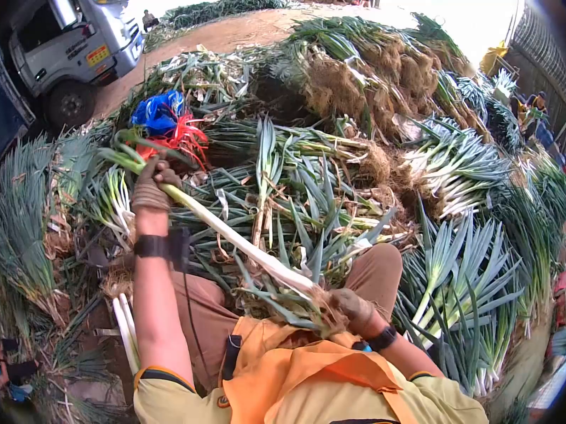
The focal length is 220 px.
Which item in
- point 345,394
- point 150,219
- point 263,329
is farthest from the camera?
point 263,329

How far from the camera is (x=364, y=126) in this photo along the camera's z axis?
1.285 m

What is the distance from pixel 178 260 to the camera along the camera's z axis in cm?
32.4

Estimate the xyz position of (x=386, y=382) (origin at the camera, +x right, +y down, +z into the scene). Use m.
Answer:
(0.121, 0.193, 0.170)

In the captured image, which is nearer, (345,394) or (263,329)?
(345,394)

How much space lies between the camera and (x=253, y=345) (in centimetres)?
39.9

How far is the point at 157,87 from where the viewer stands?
115.9 cm

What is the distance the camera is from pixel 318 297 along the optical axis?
327 mm

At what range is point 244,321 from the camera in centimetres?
47.8

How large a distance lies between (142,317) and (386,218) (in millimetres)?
966

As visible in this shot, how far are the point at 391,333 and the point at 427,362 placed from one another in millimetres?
111

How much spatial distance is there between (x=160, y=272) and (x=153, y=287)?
0.092ft

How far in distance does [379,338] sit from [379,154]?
3.013ft

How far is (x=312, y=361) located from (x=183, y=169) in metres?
1.253

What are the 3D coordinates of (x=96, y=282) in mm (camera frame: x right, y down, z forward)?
(-1172, 436, 940)

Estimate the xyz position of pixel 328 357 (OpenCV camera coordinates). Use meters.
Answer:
(0.051, 0.160, 0.199)

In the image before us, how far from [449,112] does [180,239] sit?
2218 millimetres

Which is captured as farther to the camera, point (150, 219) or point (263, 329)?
point (263, 329)

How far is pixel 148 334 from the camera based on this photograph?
9.22 inches

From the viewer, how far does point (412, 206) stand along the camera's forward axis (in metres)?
1.080

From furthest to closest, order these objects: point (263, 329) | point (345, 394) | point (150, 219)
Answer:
point (263, 329)
point (150, 219)
point (345, 394)

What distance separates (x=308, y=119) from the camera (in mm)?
1279
